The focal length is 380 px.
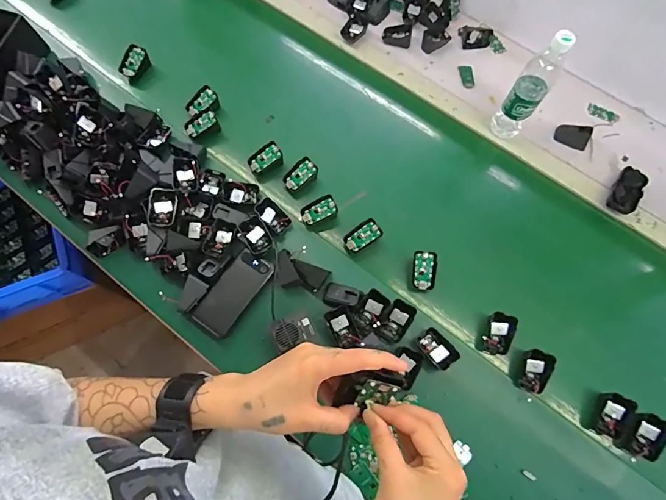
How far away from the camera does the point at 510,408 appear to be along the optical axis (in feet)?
2.046

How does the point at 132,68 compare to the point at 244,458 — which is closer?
the point at 244,458

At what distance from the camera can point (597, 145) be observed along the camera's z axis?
0.833 m

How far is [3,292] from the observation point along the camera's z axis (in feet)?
2.825

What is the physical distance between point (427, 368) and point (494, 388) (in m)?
0.112

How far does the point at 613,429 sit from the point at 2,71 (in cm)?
129.2

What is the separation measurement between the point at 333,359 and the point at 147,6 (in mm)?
1130

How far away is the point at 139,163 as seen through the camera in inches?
27.44

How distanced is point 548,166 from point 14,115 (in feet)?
3.489

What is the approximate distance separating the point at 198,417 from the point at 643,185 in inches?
35.95

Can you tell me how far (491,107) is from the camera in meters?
0.864

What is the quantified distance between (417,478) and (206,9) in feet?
3.669

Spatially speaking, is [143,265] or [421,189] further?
[421,189]

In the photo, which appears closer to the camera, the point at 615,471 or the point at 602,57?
the point at 615,471

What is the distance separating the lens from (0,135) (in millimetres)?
728

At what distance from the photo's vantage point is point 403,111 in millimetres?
876

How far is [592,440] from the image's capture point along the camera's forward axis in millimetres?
638

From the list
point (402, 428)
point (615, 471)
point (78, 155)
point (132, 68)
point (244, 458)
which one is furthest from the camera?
point (132, 68)

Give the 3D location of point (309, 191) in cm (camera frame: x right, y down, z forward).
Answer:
(-4.9, -12.2, 79.5)

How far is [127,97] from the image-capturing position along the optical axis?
842 mm

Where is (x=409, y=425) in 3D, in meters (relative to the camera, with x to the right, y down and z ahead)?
(0.066, 0.150, 0.328)

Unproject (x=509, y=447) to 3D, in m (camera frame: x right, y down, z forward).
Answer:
(0.284, 0.317, 0.615)

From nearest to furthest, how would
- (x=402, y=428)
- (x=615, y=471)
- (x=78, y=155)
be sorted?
(x=402, y=428)
(x=615, y=471)
(x=78, y=155)
